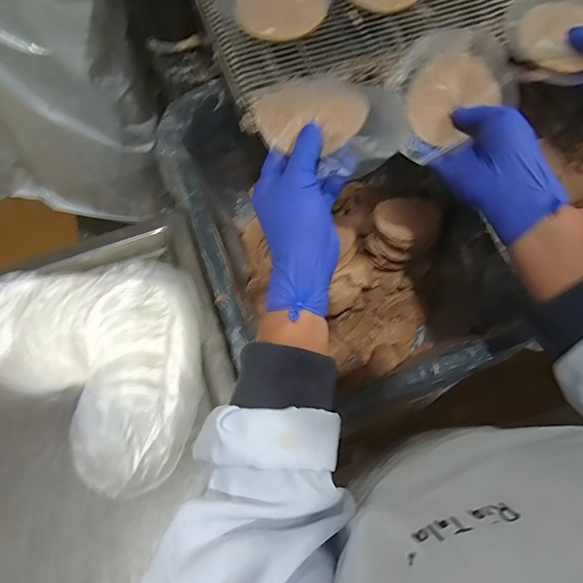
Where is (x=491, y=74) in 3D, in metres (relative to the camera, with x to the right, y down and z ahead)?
(0.187, -0.203, 0.370)

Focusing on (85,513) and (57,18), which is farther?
(57,18)

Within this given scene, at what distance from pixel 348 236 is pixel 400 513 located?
38.1cm

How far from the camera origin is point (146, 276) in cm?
49.5

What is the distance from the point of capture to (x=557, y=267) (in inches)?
11.85

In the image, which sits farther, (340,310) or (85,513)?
(340,310)

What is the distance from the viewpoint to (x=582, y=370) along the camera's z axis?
0.293 m

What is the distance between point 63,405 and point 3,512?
4.62 inches

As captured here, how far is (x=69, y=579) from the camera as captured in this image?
393 mm

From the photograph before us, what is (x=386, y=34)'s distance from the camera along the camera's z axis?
391 millimetres

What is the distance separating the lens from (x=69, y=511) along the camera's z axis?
41.7 centimetres

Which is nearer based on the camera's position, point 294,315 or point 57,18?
point 294,315

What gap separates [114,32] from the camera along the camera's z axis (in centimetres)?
65.4

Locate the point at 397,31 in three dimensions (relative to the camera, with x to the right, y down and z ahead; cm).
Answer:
(10.6, -25.8, 39.2)

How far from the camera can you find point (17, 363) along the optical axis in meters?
0.451

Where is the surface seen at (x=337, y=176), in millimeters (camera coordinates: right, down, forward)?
(37, -92, 318)

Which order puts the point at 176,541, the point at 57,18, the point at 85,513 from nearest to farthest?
1. the point at 176,541
2. the point at 85,513
3. the point at 57,18

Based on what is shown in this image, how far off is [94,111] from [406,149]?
58.5 cm

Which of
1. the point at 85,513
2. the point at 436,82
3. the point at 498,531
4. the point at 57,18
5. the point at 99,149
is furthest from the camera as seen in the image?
the point at 99,149

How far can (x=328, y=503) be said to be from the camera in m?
0.262

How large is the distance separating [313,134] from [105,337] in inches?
13.01

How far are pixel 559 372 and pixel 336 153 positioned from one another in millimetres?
248

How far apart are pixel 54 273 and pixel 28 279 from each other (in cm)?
3.1
